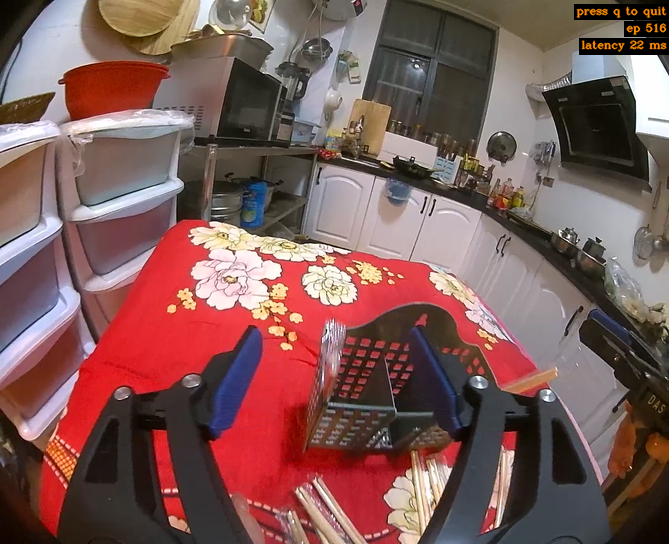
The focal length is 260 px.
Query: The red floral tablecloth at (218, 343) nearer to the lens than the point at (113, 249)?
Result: yes
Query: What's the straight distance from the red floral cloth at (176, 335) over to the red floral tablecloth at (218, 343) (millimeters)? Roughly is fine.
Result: 64 mm
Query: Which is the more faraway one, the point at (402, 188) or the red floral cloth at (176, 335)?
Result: the point at (402, 188)
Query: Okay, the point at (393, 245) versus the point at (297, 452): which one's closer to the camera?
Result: the point at (297, 452)
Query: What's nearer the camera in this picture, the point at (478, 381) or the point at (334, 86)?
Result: the point at (478, 381)
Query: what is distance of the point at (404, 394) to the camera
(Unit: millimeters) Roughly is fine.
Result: 260 mm
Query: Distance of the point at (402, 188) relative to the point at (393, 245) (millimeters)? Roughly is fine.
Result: 434 mm
